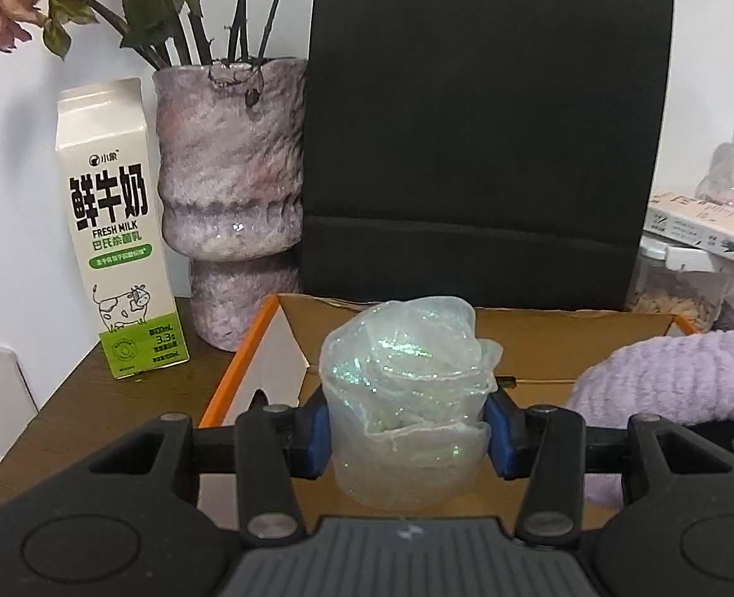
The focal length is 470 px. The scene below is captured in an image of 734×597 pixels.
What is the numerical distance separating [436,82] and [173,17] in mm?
194

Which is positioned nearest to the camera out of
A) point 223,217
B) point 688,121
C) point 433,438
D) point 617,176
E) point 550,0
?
point 433,438

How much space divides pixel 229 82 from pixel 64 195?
14.5cm

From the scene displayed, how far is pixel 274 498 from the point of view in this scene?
69 mm

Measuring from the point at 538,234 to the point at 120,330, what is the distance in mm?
333

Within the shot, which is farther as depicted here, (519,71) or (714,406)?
(519,71)

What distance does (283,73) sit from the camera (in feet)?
0.989

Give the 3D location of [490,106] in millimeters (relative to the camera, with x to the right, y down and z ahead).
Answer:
(81, -128, 289)

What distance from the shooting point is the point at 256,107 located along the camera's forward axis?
30.3 centimetres

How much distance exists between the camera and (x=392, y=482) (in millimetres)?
116

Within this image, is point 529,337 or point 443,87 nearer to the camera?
point 443,87

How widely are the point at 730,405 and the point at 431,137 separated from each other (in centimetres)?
25.3

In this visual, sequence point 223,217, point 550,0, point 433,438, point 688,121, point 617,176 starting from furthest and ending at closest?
1. point 688,121
2. point 223,217
3. point 617,176
4. point 550,0
5. point 433,438

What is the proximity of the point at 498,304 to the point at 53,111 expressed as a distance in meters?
0.529

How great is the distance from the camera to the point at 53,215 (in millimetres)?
495

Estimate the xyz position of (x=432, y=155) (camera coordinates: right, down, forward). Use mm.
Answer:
(44, -98, 311)

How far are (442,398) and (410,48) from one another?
0.827 ft

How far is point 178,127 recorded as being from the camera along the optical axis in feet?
0.992

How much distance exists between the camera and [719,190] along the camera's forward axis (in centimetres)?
36.8

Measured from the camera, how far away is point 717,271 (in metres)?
0.307

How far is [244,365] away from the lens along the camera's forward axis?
27.9 centimetres

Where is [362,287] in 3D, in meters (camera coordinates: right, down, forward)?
(-0.003, -0.009, 0.359)
